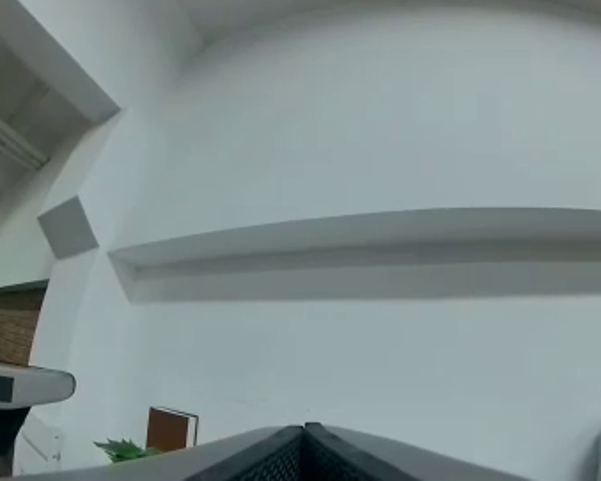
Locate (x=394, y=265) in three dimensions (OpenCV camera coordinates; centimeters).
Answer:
(24.6, 6.0, 67.7)

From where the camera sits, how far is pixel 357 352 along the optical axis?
59.6 cm

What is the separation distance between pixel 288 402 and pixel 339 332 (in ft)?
0.717

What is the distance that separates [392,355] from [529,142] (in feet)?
2.140

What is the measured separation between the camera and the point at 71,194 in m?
0.828

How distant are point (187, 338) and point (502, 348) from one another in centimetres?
87.4

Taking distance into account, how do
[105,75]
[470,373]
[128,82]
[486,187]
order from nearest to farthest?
[470,373] < [486,187] < [105,75] < [128,82]

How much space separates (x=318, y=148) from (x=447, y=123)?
0.361 meters

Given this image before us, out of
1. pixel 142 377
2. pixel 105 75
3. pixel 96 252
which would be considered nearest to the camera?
pixel 142 377

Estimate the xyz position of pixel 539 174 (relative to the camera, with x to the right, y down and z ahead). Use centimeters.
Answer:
(55.9, -17.9, 51.5)

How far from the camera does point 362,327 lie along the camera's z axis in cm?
62.4

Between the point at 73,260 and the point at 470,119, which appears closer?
the point at 470,119

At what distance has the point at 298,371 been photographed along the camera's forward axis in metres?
0.615

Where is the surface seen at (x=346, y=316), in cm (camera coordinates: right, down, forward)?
(11.7, 19.0, 64.9)

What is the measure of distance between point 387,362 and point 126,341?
89.9 centimetres

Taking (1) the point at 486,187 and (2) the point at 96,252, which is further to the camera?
(2) the point at 96,252

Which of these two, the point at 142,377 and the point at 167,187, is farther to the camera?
the point at 167,187

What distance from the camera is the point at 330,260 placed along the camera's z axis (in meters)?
0.743

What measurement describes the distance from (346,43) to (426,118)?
2.143 feet

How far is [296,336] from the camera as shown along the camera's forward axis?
66.3 centimetres

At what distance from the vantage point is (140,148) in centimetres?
107.3

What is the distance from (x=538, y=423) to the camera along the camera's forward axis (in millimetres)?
382

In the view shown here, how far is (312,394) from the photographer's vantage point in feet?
1.889
